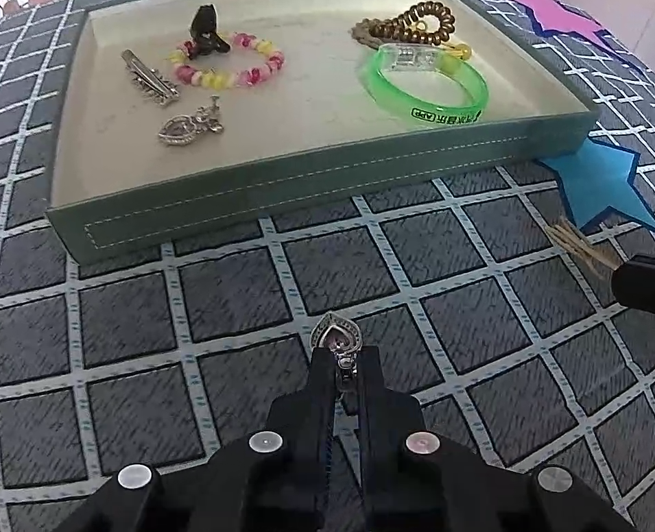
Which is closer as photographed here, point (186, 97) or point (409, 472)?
point (409, 472)

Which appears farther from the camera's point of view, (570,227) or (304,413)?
(570,227)

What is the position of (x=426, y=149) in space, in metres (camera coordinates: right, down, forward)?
(0.043, -0.050, 0.175)

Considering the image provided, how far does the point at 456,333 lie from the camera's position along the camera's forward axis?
15.5cm

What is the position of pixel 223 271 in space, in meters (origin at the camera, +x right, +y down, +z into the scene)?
(-0.040, 0.002, 0.160)

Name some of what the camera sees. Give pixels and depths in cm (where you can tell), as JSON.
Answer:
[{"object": "tablecloth", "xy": [68, 365], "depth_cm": 13.1}, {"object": "bangle", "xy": [424, 90]}, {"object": "pendant", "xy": [337, 334], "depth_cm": 14.5}]

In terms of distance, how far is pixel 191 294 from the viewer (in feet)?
0.50

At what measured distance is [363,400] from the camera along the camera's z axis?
9.5 centimetres

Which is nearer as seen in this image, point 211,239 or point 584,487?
point 584,487

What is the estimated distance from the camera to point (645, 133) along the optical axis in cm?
26.7

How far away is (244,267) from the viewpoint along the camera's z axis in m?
0.16

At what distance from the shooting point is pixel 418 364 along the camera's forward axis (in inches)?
5.78

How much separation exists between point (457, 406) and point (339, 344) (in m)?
0.05

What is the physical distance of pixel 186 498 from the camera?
68 millimetres

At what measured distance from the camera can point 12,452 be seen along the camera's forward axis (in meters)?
0.11

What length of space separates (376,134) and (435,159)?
0.04m

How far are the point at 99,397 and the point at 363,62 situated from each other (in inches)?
9.40

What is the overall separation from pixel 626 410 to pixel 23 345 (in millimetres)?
246
